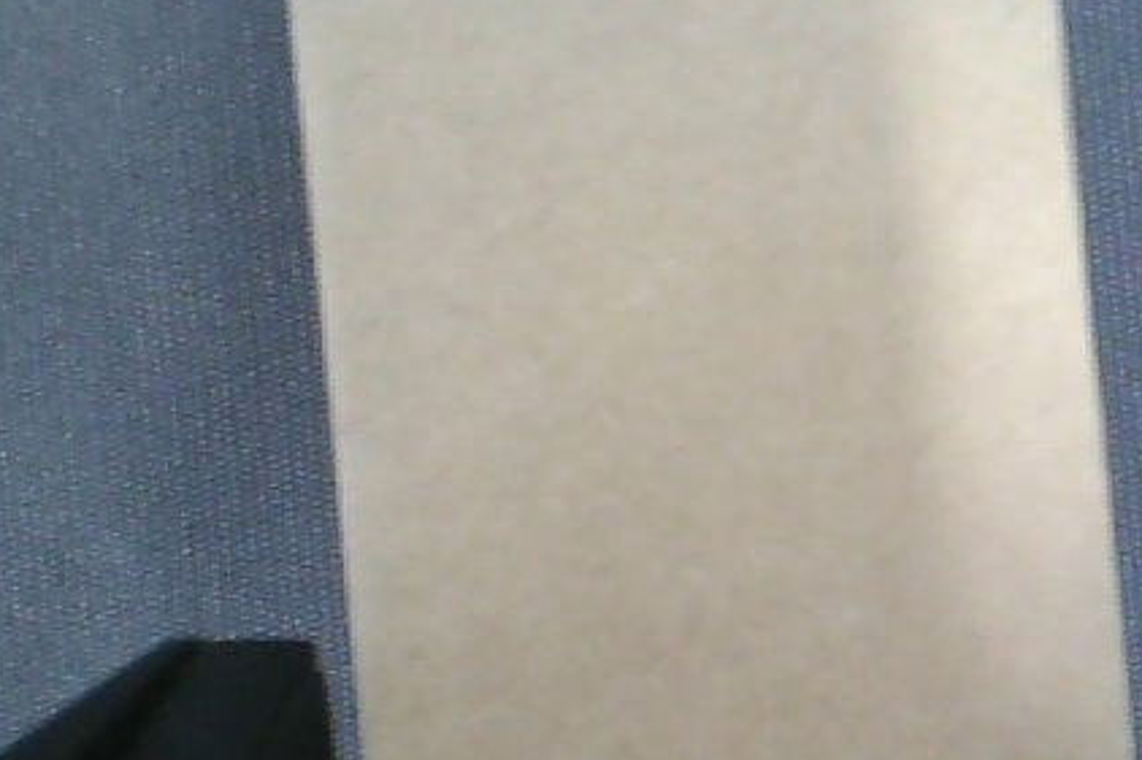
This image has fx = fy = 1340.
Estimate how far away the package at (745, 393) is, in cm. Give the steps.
Actual span ≈ 5.6 cm
Edges: (335, 434), (1094, 359)
Span in pixels = sqrt((1094 - 335)^2 + (434 - 359)^2) = 763 px
Distance from the camera = focal length * actual span / span in pixels = 1340 * 5.6 / 763 = 9.8 cm
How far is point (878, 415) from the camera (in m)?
0.097
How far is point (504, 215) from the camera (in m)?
0.098
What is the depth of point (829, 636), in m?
0.096
